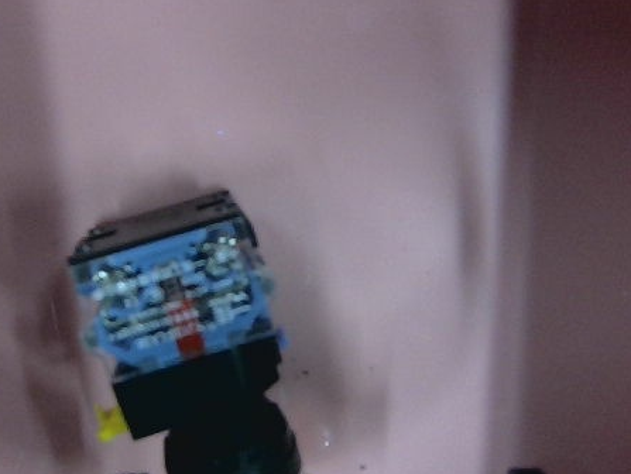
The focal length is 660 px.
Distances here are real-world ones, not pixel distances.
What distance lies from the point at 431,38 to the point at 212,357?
0.084 metres

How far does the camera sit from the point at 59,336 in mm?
149

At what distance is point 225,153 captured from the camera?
14.5 centimetres

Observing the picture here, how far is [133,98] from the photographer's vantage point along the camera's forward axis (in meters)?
0.138

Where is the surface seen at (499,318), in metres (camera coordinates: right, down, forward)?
(0.047, 0.021, 0.171)

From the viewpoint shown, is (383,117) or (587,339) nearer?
(383,117)

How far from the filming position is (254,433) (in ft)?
0.430

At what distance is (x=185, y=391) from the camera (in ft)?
0.412

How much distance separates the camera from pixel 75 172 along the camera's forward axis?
140 millimetres

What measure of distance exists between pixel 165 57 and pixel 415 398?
10.5 centimetres

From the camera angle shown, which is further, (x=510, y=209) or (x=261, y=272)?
(x=510, y=209)

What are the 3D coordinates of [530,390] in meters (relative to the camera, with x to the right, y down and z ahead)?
(0.057, 0.041, 0.179)

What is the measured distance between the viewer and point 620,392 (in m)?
0.185

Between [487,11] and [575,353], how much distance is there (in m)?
0.092

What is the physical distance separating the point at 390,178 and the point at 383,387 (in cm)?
5.5

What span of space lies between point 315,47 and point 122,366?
0.256ft

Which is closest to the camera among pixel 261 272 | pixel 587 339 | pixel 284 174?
pixel 261 272

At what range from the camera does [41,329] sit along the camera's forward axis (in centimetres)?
14.7

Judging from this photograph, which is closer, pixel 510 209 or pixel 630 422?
pixel 510 209

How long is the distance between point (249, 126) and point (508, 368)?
9.4cm

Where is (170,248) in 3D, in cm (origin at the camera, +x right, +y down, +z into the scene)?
(-2.7, 0.2, 12.2)

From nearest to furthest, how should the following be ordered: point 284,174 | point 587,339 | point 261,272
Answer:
point 261,272, point 284,174, point 587,339

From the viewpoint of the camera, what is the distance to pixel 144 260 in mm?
120
